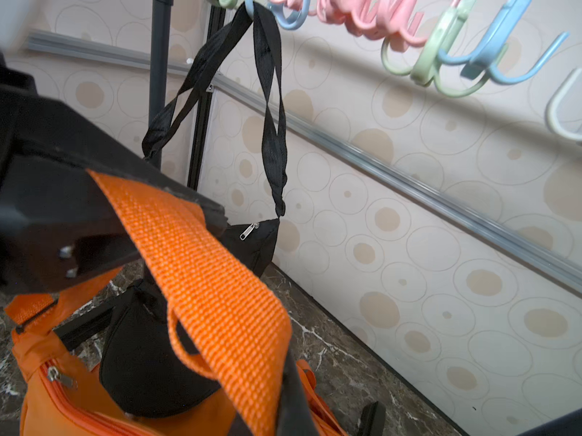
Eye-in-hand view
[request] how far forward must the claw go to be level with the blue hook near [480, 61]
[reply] 11.9 cm
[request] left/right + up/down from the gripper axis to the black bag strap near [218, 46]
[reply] 5.9 cm left, 12.3 cm up
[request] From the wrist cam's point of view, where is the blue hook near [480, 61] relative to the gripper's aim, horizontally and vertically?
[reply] 13.1 cm right, 10.1 cm up
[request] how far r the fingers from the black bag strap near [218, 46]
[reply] 28.0 cm
